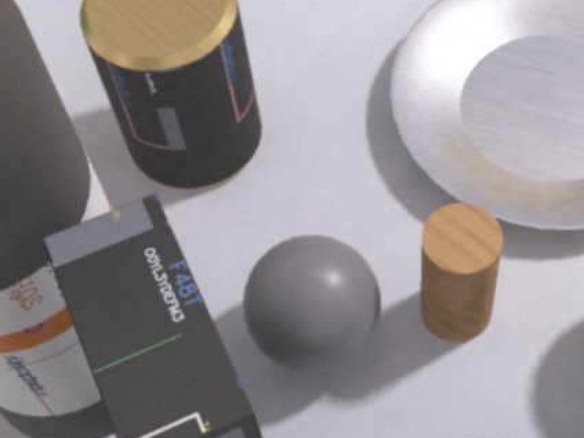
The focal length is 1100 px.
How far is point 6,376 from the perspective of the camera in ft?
1.51

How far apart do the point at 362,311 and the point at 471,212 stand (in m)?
0.07

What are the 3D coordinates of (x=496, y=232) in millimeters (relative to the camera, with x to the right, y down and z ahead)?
(92, 6, 488)

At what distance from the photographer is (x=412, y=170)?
23.49 inches

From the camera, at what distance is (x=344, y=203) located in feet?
1.94

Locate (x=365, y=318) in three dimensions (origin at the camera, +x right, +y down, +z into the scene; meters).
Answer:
(0.033, 0.046, 0.502)

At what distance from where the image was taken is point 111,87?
0.54 m

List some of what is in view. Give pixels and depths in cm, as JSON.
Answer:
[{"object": "box", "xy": [173, 391], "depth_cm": 34.8}, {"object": "ball", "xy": [311, 303], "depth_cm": 49.2}, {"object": "plate", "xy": [554, 97], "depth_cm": 60.8}]

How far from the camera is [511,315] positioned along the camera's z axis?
547mm

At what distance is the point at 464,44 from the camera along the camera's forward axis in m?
0.63

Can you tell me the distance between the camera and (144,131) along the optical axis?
55.9 cm

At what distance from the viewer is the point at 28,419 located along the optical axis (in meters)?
0.51

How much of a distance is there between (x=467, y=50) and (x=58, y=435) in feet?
1.00
